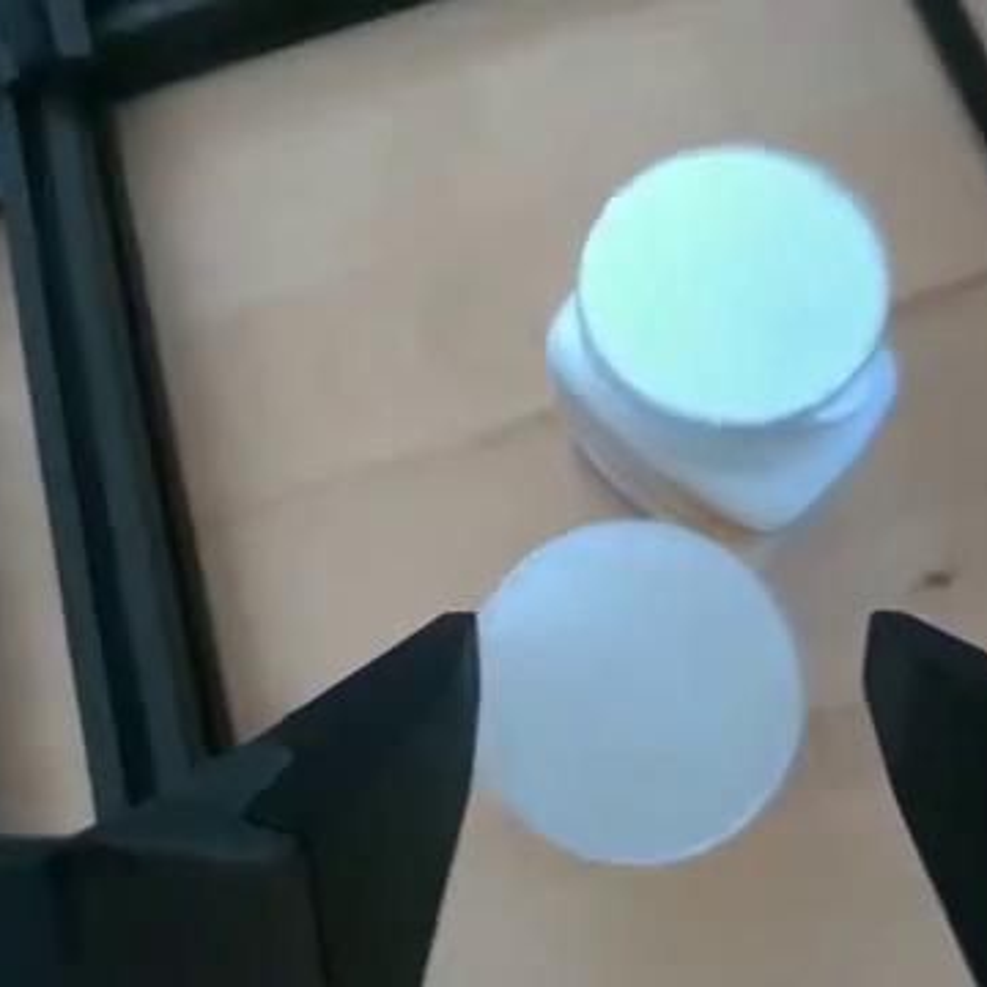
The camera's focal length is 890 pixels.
**Question:** Given the fingertips' 2.5 inches straight-line range, does the white bottle lie in range? (yes/no)
**Answer:** yes

**Question:** In the image, does the white bottle appear up or down from the white cap at (642, 689)?
**Answer:** up

**Question:** For the white cap at (642, 689) to end up horizontally centred in the image, which way sideways does it need to move?
**Answer:** left

